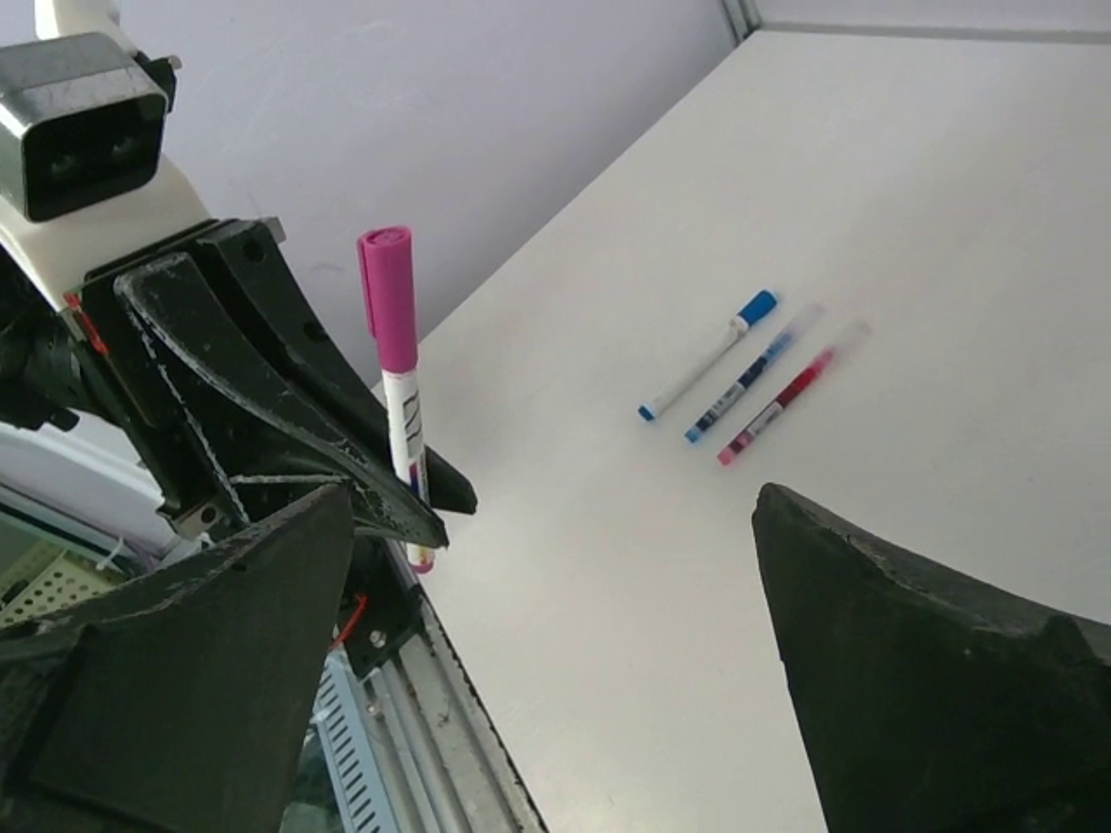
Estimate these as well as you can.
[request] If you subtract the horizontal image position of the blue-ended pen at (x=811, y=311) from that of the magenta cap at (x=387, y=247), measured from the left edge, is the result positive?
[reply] no
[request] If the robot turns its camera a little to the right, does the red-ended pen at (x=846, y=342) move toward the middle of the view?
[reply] yes
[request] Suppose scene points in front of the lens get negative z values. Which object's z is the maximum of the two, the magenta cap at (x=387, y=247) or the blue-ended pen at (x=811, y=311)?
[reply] the magenta cap
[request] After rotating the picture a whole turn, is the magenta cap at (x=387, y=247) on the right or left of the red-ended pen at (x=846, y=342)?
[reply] left
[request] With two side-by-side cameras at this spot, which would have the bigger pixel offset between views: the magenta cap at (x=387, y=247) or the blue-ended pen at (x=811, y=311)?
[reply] the magenta cap
